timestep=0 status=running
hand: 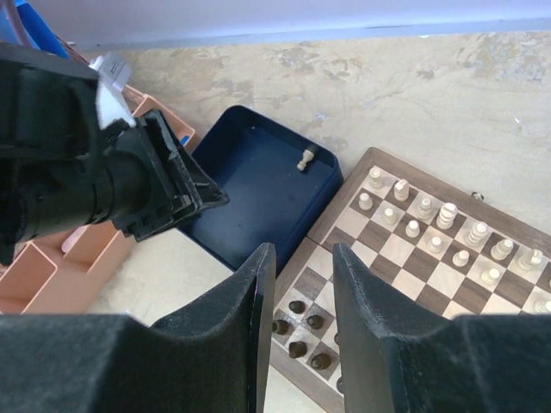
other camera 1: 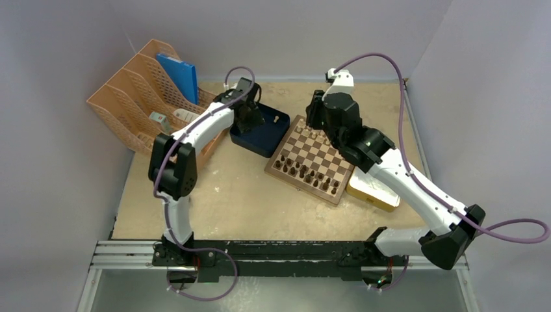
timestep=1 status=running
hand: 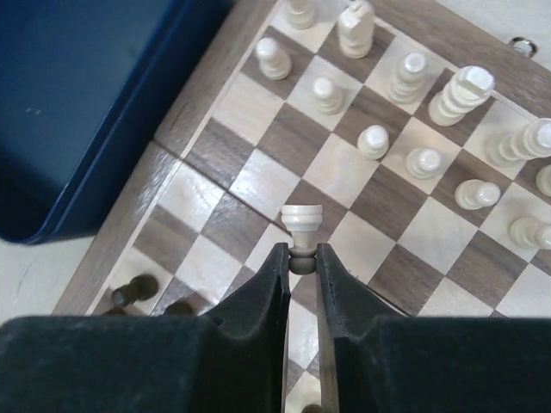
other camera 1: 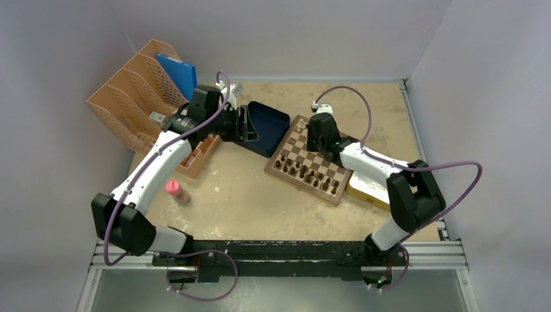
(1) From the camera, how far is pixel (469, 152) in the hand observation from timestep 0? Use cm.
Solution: 45.4
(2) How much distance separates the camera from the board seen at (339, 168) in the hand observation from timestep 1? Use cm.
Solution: 19.9
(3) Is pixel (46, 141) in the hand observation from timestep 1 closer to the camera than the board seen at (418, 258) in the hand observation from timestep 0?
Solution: yes
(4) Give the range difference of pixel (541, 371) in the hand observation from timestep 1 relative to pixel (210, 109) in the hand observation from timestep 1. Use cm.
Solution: -18.3
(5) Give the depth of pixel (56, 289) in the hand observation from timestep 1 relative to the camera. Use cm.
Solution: 26.6
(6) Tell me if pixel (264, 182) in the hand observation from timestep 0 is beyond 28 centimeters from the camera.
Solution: yes
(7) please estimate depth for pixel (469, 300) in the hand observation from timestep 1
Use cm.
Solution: 18.6
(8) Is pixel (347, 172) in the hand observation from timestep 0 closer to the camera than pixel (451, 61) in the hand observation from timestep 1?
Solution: no
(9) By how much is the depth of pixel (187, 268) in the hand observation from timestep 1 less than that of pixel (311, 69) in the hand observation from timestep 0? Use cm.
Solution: 35.3
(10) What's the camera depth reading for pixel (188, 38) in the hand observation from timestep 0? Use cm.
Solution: 67.5
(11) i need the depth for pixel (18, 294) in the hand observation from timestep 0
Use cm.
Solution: 51.7
